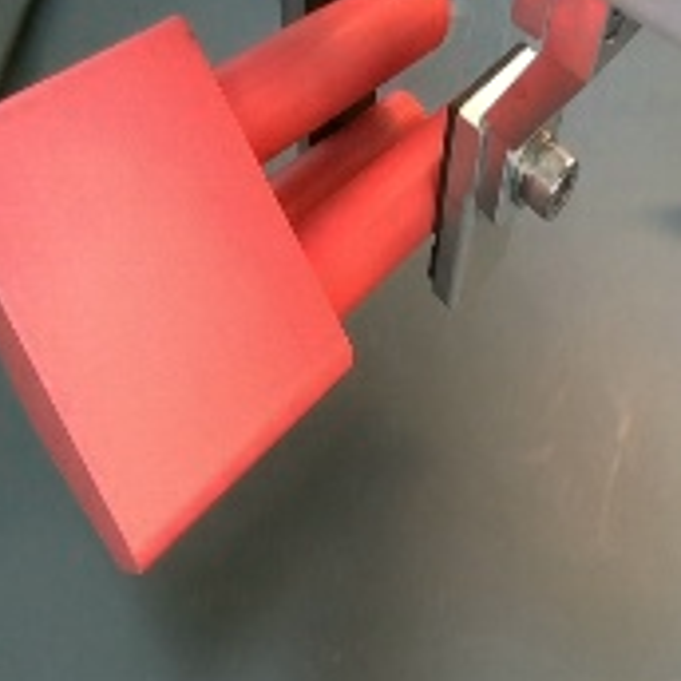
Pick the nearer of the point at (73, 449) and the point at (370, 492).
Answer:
The point at (73, 449)
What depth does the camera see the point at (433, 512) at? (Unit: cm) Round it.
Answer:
15 cm
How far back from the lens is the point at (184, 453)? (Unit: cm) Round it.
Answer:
8 cm
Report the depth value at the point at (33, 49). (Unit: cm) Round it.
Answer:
25 cm
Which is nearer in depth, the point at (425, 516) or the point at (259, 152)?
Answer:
The point at (259, 152)
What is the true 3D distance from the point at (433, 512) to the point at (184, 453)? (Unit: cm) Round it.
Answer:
8 cm
